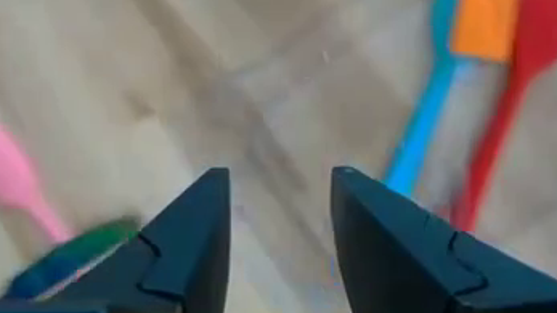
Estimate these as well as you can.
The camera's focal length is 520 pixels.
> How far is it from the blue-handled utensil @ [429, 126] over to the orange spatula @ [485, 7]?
3.0 inches
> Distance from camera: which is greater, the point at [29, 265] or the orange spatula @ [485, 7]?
The point at [29, 265]
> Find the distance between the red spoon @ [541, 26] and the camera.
11.9 inches
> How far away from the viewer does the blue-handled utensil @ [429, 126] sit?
12.3 inches
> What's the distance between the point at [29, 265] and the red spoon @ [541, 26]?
13.9 inches
